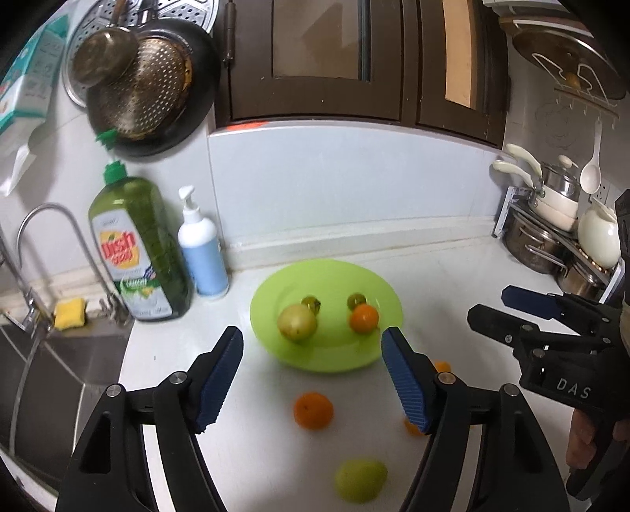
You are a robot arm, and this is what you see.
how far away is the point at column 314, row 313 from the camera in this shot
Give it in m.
0.337 metres
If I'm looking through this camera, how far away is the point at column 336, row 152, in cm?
37.0 centimetres
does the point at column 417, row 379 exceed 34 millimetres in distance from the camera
yes
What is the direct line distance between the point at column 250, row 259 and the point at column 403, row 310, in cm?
28.1 centimetres
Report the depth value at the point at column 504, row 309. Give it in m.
0.343 metres
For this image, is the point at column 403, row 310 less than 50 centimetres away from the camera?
yes
